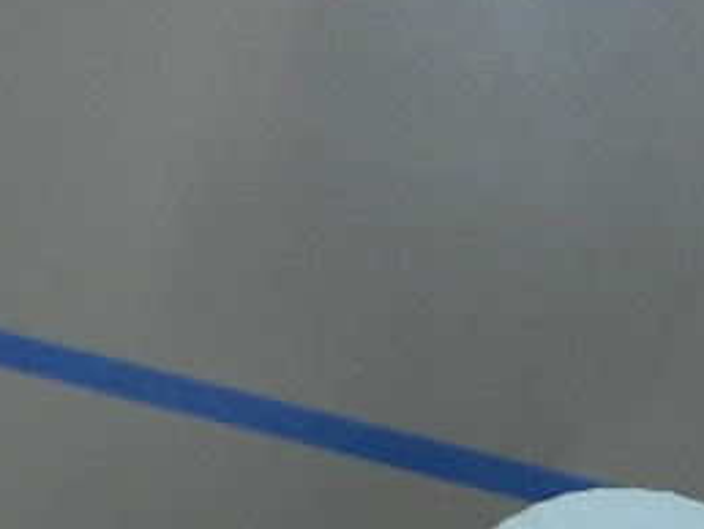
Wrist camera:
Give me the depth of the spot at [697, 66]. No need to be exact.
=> Estimated at 15 inches.
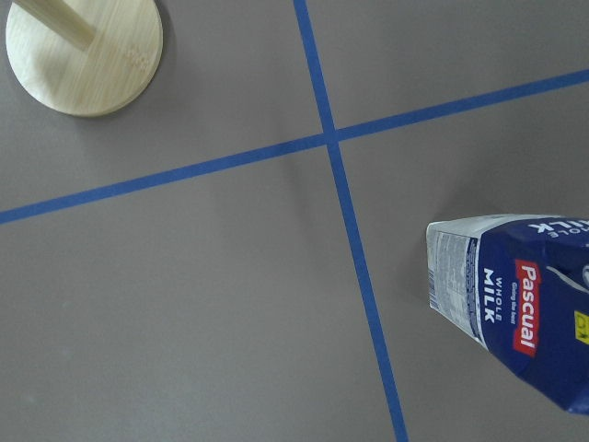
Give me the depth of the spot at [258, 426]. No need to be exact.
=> Estimated at 14 inches.
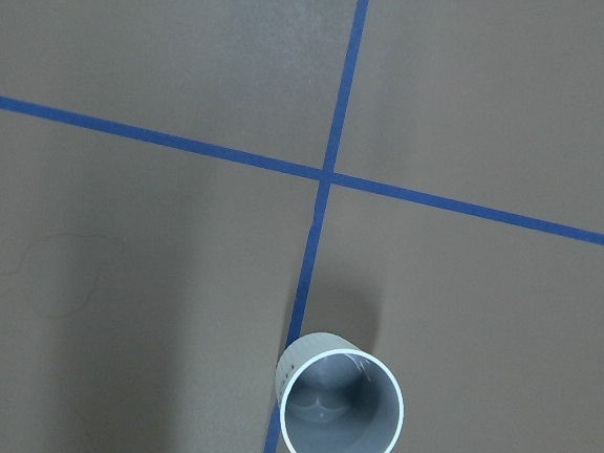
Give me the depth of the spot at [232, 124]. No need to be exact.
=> Estimated at 16 inches.
